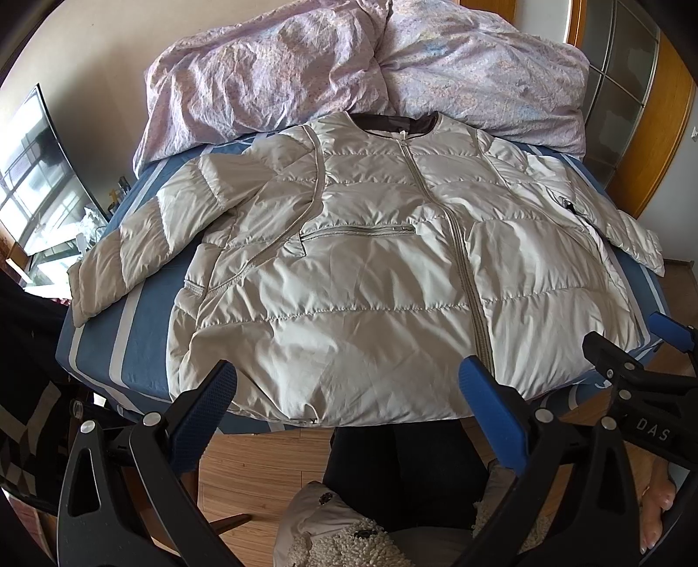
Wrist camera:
Operator: The spot at pixel (465,414) or the rumpled lilac duvet located at (349,73), farther from camera?
Robot: the rumpled lilac duvet located at (349,73)
Operator: Find a blue striped sheet. Give the pixel, then the depth in centimeters.
Robot: (131,314), 28.0 cm
Operator: What's the distance from my viewpoint to the spot at pixel (400,218) in centimeters?
Robot: approximately 28.0 cm
Operator: At which pixel can you see a pale beige puffer jacket, and how far away, in centimeters?
Robot: (349,278), 23.0 cm
Operator: Do you think the spot at pixel (177,207) or the spot at pixel (291,249) is closer to the camera?
Robot: the spot at pixel (291,249)
